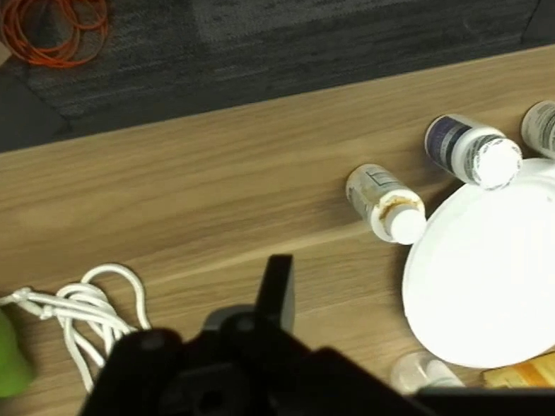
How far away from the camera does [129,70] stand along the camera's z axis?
4.777ft

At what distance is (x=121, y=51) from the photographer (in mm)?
1437

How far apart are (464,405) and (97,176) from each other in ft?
1.222

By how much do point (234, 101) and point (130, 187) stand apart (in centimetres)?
113.4

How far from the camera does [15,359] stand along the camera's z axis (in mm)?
432

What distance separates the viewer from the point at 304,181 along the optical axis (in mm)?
436

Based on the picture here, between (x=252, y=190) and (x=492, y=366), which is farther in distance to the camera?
(x=492, y=366)

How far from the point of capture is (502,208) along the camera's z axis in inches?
17.99

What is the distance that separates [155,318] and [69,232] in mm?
102

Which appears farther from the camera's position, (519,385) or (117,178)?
(519,385)

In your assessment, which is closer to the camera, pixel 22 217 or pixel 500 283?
pixel 22 217

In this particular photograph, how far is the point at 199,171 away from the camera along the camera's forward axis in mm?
423

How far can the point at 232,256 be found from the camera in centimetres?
45.2

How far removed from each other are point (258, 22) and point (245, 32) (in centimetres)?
4.5

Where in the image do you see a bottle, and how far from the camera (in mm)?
[386, 202], 366 mm

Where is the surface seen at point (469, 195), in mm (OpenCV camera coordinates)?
(166, -11, 434)

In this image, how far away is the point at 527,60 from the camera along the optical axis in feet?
1.379

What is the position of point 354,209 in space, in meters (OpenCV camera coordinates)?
(0.068, 0.001, 0.450)

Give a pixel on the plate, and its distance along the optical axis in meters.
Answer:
(507,277), 0.493 meters
